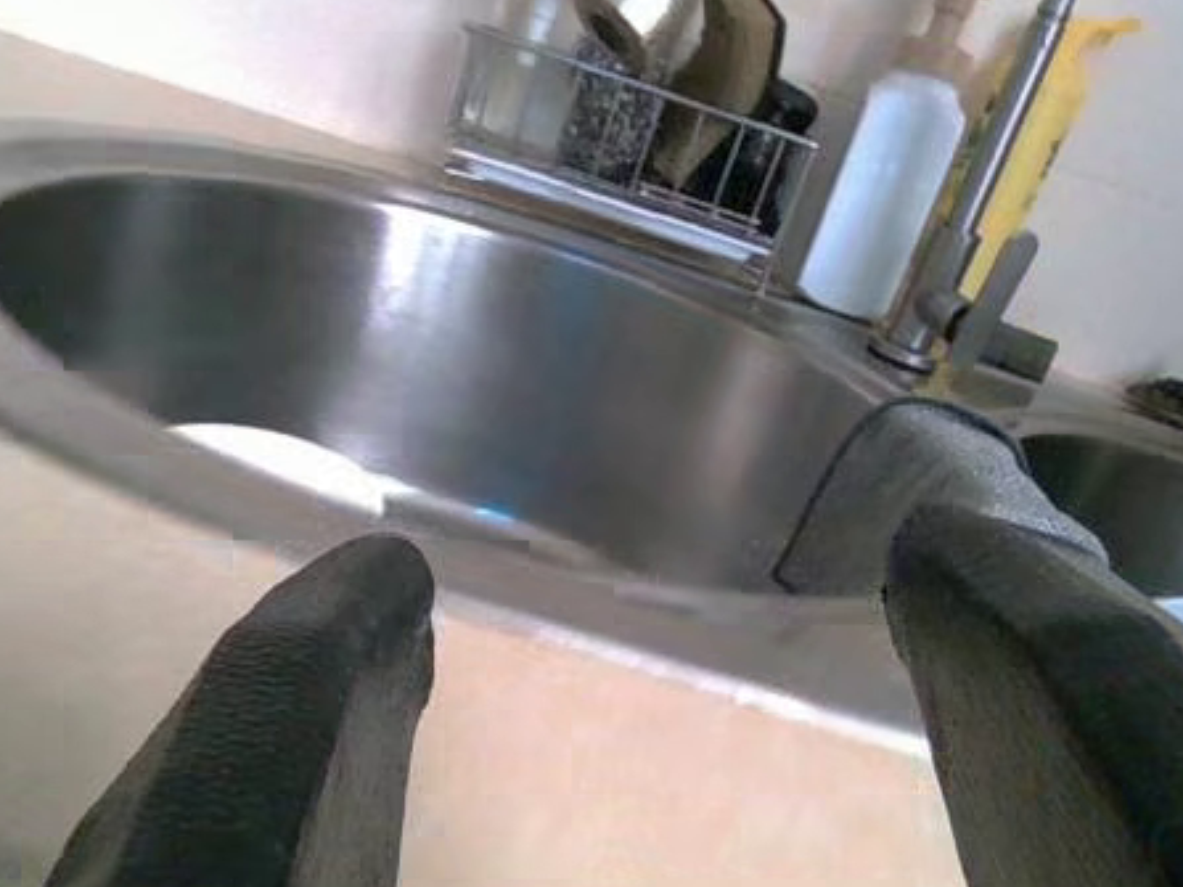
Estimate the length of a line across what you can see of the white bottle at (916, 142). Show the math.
True span ≈ 5.5 cm
Opposite edges: (860, 121), (954, 157)
Apparent span = √((954 - 860)² + (157 - 121)²) = 101 px
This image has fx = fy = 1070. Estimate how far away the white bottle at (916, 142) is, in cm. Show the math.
Distance from the camera = focal length · true span / apparent span = 1070 · 5.5 / 101 = 58.3 cm
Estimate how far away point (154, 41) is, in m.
0.64
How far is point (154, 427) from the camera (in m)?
0.22
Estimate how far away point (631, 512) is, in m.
0.59
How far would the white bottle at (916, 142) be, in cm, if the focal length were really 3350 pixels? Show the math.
Distance from the camera = focal length · true span / apparent span = 3350 · 5.5 / 101 = 182.4 cm
